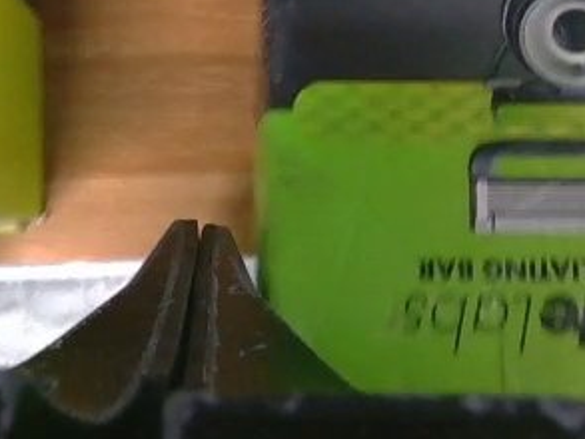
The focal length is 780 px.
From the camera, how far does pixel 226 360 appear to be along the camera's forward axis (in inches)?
3.26

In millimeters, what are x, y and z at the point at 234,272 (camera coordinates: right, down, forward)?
(-8, 7, 113)

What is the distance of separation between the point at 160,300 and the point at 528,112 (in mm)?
61

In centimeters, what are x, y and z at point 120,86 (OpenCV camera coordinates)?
(-3.8, -3.0, 17.0)

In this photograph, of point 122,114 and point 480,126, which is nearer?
point 480,126

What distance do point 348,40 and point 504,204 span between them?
34mm

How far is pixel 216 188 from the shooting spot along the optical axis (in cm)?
17.2

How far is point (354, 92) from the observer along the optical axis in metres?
0.119

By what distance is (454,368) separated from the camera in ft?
0.387

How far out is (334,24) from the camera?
120 millimetres

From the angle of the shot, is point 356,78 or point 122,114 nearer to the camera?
point 356,78

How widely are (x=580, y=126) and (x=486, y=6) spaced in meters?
0.023

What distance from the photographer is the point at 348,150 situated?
4.70 inches

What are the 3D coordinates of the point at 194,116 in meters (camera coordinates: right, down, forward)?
(-0.022, -0.023, 0.172)

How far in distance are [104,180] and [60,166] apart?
0.034 feet

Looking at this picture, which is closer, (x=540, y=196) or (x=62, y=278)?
(x=540, y=196)

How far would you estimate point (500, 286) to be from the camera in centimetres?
11.8

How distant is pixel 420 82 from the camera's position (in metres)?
0.119

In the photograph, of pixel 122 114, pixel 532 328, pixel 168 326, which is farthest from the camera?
pixel 122 114

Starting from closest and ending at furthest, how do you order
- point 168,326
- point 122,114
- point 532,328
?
1. point 168,326
2. point 532,328
3. point 122,114

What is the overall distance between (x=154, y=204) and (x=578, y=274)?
0.295 feet

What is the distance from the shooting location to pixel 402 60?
119mm

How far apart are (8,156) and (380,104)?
0.072m
